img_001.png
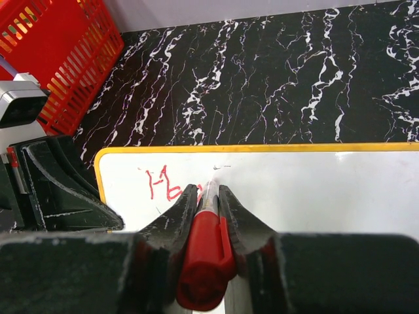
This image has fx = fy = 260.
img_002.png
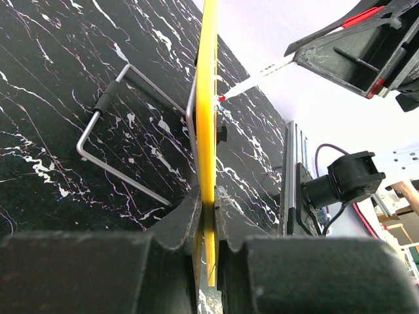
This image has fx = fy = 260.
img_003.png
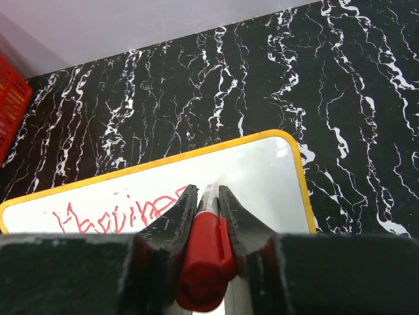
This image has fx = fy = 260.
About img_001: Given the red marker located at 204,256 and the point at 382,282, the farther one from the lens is the red marker located at 204,256.
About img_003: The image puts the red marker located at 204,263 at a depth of 2.6 in.
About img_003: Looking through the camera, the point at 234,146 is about 8.7 in away.
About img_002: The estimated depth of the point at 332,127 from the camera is 30.7 in.
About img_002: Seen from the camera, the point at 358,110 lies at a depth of 28.7 in.
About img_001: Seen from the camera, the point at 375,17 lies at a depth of 18.0 in.
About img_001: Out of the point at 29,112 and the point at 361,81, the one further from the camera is the point at 361,81.
